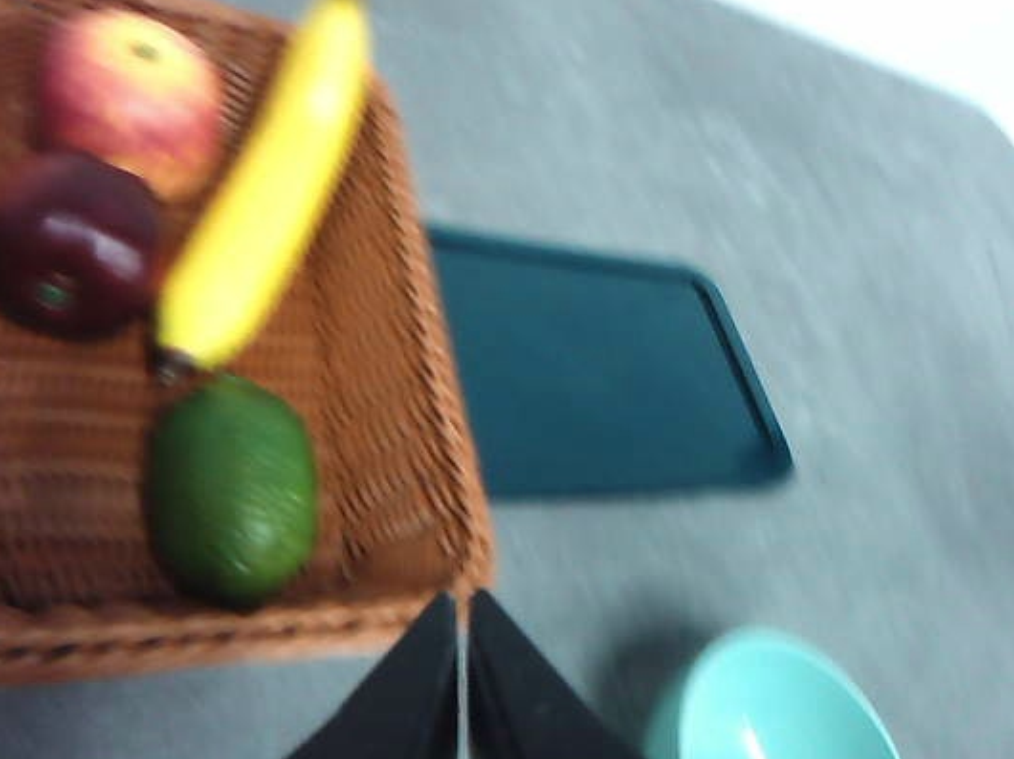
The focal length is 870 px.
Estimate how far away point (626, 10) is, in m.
0.725
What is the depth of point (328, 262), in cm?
40.2
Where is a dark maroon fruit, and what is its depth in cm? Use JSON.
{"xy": [71, 245], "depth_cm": 29.4}
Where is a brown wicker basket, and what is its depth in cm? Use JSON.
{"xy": [414, 408], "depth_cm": 34.4}
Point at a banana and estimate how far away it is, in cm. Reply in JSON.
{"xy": [268, 186], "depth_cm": 35.7}
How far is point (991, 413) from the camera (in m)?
0.676
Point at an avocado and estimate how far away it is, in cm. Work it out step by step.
Pixel: (232, 490)
Endpoints: (146, 491), (316, 491)
Size in the image = 316 - 146 = 170 px
Actual size ≈ 5.6 cm
Distance = focal length * actual size / size in the image = 870 * 5.6 / 170 = 28.7 cm
